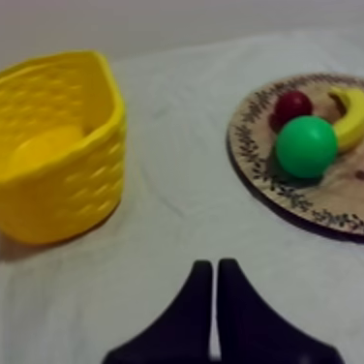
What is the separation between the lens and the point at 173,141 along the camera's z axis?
47.2 cm

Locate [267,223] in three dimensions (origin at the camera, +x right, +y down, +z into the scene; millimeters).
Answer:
(84, 40, 359)

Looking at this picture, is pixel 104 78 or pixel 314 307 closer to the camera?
pixel 314 307

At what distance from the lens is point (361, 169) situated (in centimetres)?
38.6

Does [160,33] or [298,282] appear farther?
[160,33]

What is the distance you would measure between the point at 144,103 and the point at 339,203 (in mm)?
319

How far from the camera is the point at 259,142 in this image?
43.7 centimetres

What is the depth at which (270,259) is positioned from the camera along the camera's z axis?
32.8 cm

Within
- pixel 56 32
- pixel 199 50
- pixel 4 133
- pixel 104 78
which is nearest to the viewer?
pixel 104 78

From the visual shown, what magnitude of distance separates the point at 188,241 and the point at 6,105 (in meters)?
0.309

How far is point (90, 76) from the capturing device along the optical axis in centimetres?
45.8

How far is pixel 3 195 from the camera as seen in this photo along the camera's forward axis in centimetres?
29.2

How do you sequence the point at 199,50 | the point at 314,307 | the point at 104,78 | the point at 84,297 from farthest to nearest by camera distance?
the point at 199,50 > the point at 104,78 > the point at 84,297 > the point at 314,307

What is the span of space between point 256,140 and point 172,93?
176mm

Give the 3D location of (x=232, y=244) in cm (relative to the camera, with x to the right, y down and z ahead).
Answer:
(4.7, 5.9, 34.7)

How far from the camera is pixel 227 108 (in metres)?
0.512

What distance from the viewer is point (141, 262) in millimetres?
347

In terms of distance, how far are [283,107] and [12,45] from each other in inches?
18.61

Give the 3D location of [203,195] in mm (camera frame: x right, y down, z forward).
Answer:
(23, 14, 398)

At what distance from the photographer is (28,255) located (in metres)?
0.367

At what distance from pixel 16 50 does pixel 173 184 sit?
0.410 metres

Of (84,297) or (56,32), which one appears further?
(56,32)

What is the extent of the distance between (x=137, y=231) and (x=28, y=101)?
25.1cm
